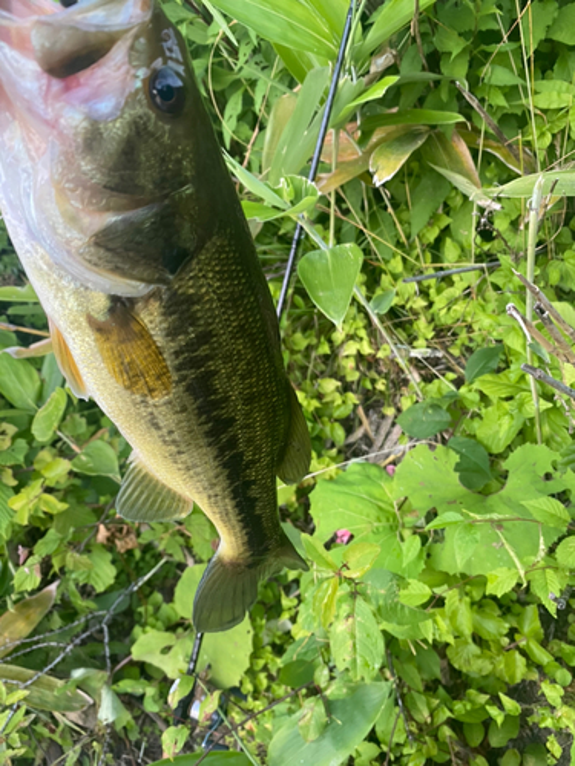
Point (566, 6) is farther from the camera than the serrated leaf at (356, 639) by 15.3 cm.
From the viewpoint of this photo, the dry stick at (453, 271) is 71.0 cm away.
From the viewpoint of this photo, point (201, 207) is 39.6 cm away.
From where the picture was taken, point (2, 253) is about 91.3 cm away.
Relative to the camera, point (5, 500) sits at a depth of 76.2 cm.
